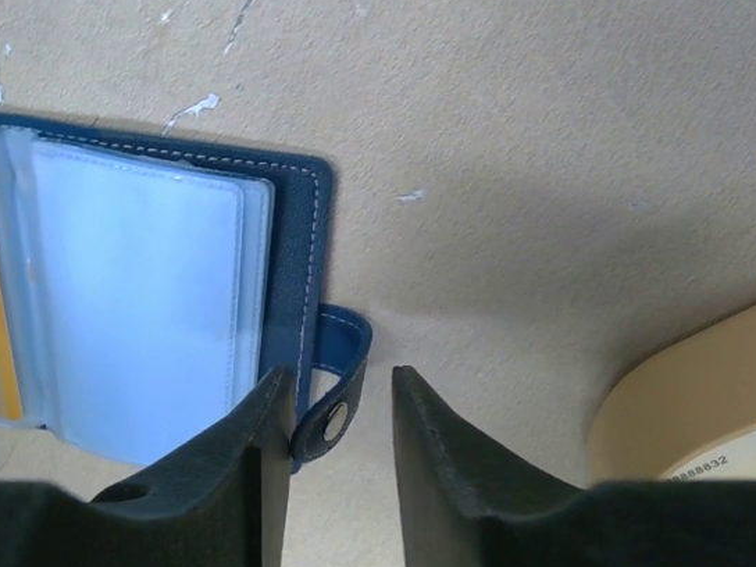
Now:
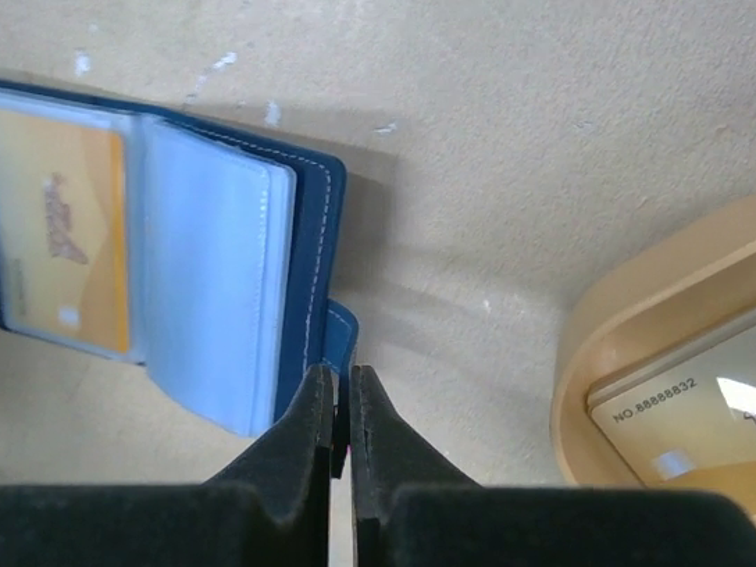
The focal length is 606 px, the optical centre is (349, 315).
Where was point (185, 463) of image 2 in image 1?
hidden
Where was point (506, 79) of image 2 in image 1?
[558, 149]
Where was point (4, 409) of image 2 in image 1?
out of view
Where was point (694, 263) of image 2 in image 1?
out of view
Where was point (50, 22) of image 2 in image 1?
out of view
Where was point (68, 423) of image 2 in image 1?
out of view
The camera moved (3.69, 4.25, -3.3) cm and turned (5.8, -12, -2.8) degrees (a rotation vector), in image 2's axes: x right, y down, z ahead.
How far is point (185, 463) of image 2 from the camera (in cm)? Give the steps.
Same point in image 1: hidden, so can't triangulate
Depth: about 26.3 cm
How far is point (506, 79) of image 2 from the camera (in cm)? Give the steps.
Same point in image 1: (558, 149)
Lens distortion: small
Corrected for the turn = (558, 149) rotated by (-5.8, 12, 2.8) degrees = (714, 214)
Shift in x = 714 - 506 = 208 px
Pixels from centre = 714 - 349 = 365 px
Depth = (focal length * move right - pixels from centre * move ahead) / shift = (606 * 3.69 - 365 * (-3.3)) / 208 = (2236.14 - (-1204.5)) / 208 = 3440.64 / 208 = 16.5 cm
